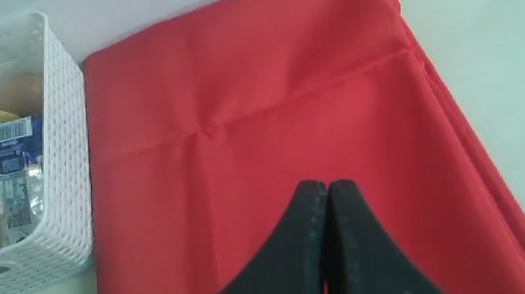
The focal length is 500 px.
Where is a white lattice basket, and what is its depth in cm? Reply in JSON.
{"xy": [55, 252], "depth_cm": 35.4}
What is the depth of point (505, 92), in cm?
42.0
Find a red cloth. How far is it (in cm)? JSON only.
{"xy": [296, 79], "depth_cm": 44.6}
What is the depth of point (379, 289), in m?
0.073
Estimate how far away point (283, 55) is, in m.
0.456
